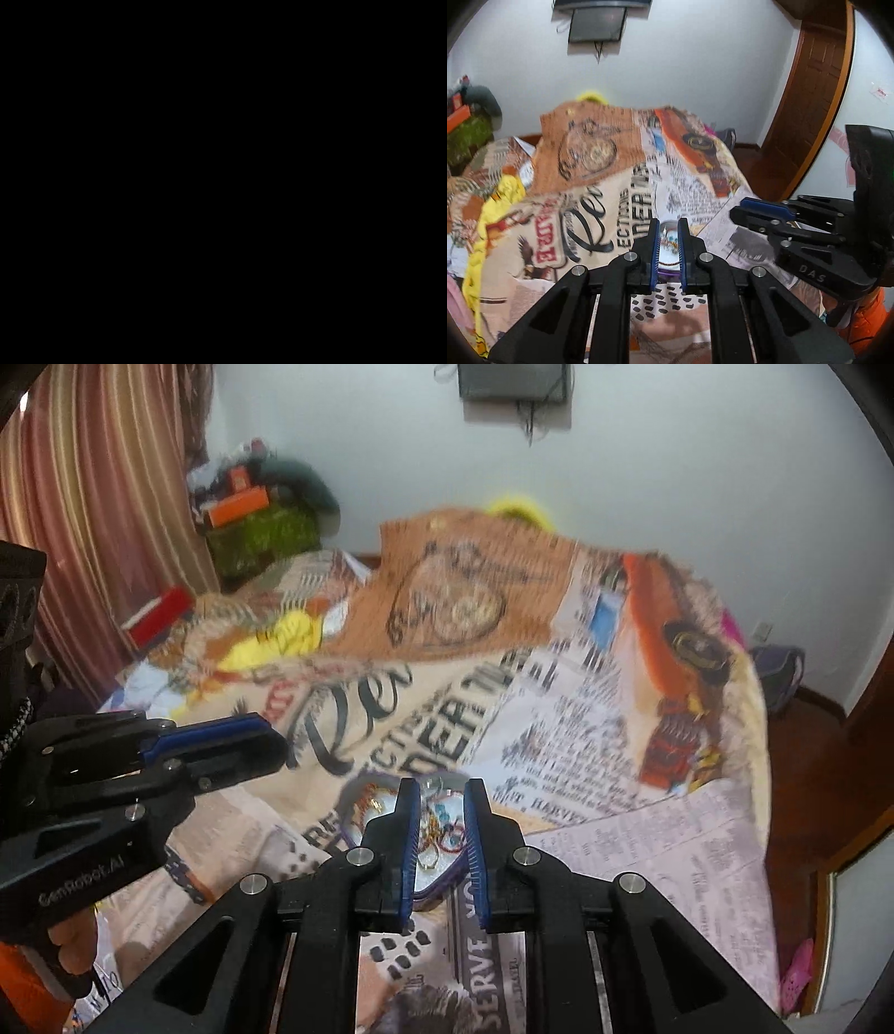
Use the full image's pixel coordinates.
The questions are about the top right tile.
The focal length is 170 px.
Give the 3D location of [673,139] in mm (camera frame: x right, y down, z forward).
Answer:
(9, -174, 719)

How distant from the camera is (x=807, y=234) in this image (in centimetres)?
9.1

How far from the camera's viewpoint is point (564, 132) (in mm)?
492

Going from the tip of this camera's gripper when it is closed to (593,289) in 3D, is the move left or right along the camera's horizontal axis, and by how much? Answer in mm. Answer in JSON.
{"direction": "left", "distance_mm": 36}

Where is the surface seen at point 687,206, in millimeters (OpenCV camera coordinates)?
(36, 54, 358)

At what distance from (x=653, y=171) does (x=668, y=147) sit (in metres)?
0.229

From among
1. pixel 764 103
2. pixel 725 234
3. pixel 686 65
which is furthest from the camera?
pixel 764 103

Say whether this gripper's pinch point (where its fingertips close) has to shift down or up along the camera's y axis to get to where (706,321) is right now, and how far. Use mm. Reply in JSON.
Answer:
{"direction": "down", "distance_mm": 147}

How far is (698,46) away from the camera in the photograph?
112.4 cm

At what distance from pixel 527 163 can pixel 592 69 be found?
0.941 meters

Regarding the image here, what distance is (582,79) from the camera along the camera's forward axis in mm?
1039

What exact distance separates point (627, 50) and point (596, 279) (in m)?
1.428

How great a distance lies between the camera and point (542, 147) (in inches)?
19.40

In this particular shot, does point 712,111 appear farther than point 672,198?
Yes

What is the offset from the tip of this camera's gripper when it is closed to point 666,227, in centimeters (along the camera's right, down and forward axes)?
(-0.8, 4.2, 14.6)

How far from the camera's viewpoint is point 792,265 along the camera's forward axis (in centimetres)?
7.6

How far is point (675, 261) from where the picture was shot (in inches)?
9.05

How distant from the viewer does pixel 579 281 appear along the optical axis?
0.058m

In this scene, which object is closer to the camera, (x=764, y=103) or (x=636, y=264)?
(x=636, y=264)

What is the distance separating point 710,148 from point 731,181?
0.285 meters

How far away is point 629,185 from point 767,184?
1698 mm

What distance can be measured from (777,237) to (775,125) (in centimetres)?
223.4

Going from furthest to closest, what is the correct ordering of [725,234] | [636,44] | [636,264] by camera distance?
1. [636,44]
2. [725,234]
3. [636,264]

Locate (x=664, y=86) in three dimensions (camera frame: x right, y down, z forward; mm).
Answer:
(-53, -797, 1323)

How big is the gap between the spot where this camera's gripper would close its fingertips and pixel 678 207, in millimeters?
222

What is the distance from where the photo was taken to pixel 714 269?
0.225 ft
